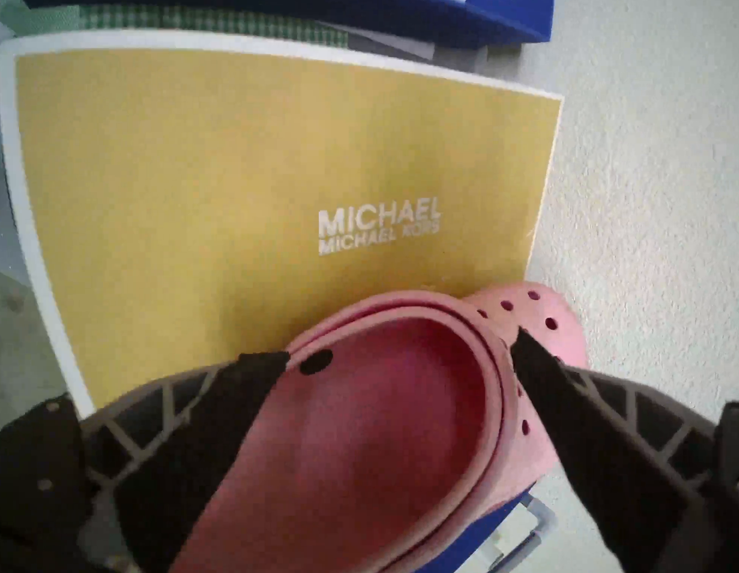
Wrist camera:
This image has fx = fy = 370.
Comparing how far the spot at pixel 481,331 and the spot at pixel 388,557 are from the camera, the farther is the spot at pixel 481,331.
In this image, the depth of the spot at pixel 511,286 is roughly 214 millimeters.
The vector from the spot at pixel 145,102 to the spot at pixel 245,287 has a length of 72 millimeters.
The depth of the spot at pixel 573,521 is 349 millimeters.
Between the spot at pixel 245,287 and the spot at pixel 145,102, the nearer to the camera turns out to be the spot at pixel 145,102.
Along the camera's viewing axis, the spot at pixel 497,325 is 190 millimeters out.
